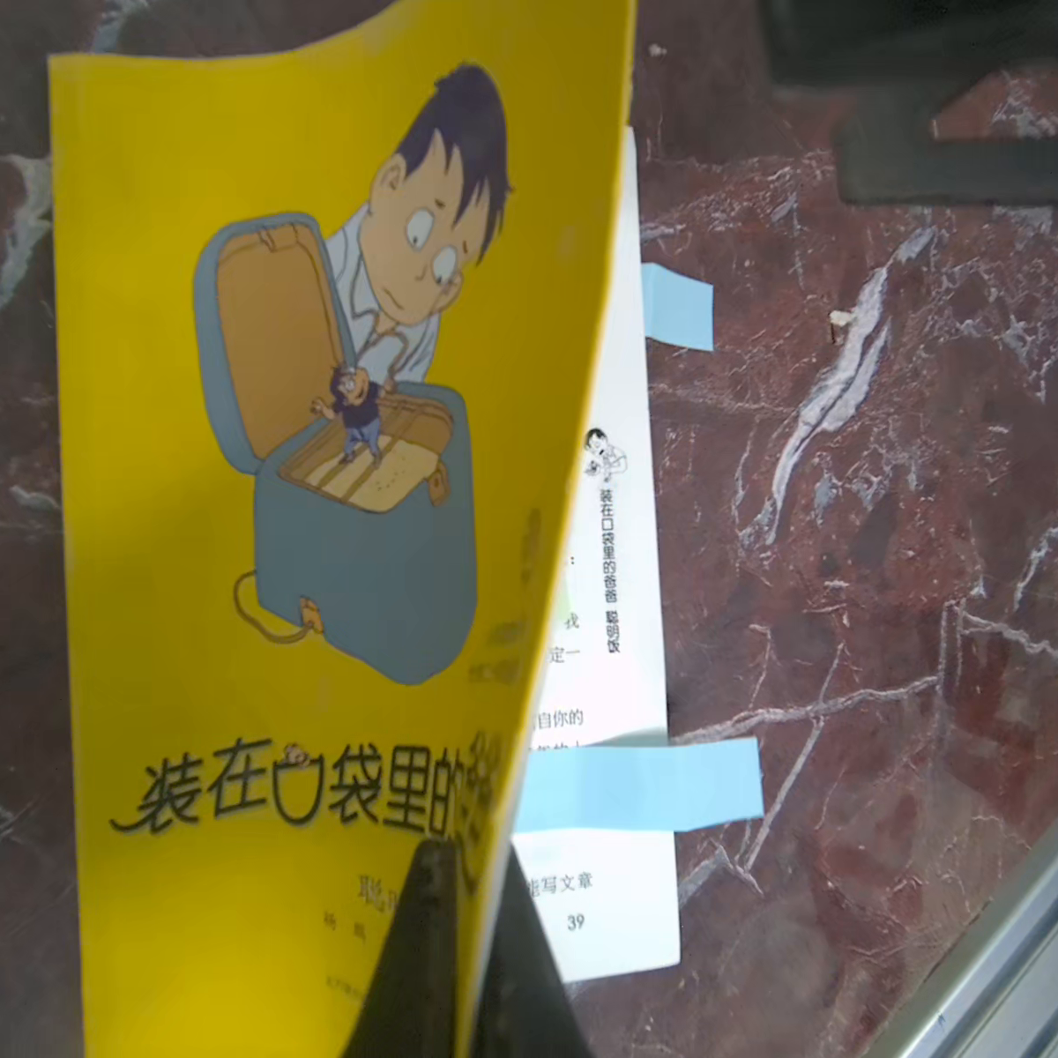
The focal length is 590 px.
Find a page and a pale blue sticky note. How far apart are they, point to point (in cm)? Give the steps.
Page: at (599, 875), depth ≈ 17.5 cm
Pale blue sticky note: at (594, 787), depth ≈ 16.8 cm
Offset in the image plane ≈ 2.7 cm
Depth offset = 17.5 - 16.8 = 0.7 cm
Straight-line distance = sqrt(offset in the image plane^2 + depth offset^2) = sqrt(2.7^2 + 0.7^2) = 2.8 cm
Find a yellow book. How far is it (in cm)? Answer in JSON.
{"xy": [335, 218], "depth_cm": 13.9}
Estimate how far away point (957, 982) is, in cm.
21.1
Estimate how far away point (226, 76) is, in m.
0.150
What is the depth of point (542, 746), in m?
0.157
